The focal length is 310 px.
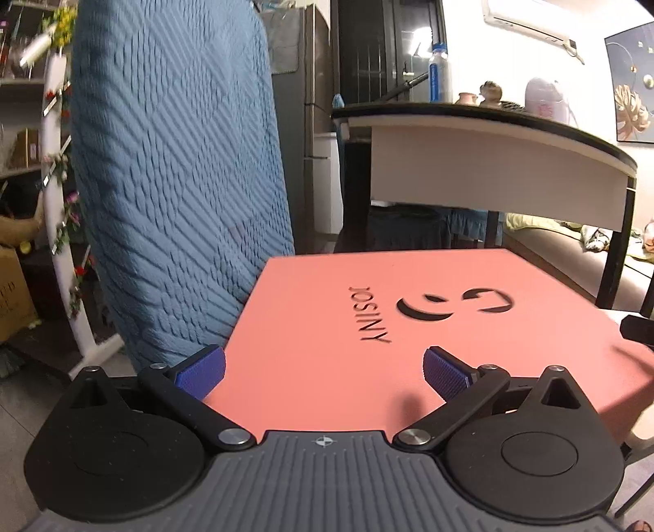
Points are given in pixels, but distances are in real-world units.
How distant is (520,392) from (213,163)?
272mm

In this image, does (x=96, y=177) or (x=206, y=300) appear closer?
(x=96, y=177)

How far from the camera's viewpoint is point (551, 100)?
0.447 m

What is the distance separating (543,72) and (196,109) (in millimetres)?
2753

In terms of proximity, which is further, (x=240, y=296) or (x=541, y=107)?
(x=541, y=107)

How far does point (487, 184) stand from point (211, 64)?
505 mm

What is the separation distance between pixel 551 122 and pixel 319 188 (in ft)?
5.005

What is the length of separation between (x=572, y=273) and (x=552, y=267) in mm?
212

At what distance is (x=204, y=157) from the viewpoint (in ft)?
0.760

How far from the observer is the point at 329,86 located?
1828mm

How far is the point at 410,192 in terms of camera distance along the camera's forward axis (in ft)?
1.809

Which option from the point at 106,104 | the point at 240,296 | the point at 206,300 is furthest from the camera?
the point at 240,296

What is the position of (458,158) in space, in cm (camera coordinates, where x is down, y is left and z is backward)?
(-21.8, -24.8, -50.0)

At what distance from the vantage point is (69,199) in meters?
0.512

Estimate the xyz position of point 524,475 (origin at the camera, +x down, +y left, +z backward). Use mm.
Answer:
(39, -40, -41)

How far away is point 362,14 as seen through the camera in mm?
1761

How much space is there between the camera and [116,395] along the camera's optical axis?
6.8 centimetres

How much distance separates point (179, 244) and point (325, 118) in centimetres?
187.1

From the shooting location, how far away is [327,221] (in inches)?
77.59

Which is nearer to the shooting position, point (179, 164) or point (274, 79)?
point (179, 164)

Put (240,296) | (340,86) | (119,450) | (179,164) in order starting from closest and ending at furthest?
(119,450)
(179,164)
(240,296)
(340,86)

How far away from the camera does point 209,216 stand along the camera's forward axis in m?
0.243

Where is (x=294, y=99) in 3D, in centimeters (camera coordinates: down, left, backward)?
(-100.9, 17.5, -154.1)
